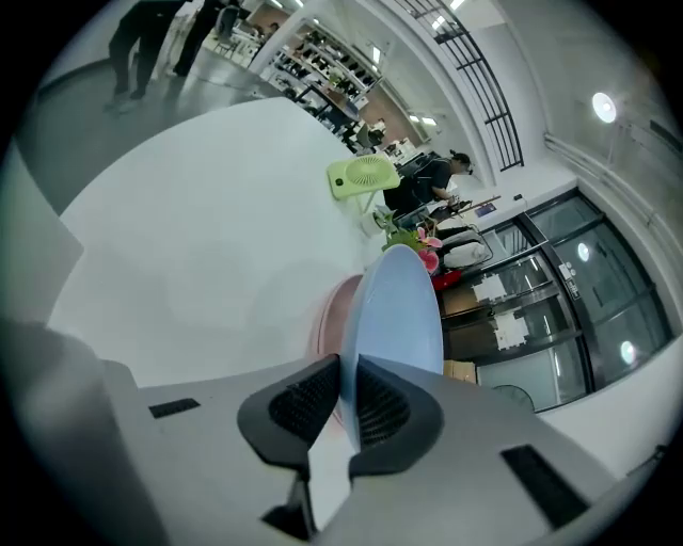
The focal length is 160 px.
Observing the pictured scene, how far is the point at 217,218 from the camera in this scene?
16.1 centimetres

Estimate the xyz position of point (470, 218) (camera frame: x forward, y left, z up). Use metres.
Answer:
(3.182, -2.941, 1.415)

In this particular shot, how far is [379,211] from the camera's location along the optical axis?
395mm

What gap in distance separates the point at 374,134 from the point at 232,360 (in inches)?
172.04

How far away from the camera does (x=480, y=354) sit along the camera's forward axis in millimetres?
2151

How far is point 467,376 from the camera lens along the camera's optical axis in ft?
6.01

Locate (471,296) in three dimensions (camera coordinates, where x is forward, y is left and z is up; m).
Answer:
(2.765, -2.493, -0.395)

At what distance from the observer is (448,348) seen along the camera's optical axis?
2.63 m

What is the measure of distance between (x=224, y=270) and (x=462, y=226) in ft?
13.29

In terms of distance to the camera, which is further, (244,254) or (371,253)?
(371,253)

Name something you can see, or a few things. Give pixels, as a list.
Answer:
- pink plate (330,321)

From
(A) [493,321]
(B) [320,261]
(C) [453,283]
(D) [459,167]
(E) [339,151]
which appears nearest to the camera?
(B) [320,261]

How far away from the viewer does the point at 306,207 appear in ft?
0.92

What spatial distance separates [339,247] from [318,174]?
8.06 inches

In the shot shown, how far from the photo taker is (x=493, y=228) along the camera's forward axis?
2.94 metres

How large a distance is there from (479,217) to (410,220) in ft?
5.59

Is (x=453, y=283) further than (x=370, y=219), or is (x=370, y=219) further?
(x=453, y=283)

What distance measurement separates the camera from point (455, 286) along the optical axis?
3128mm
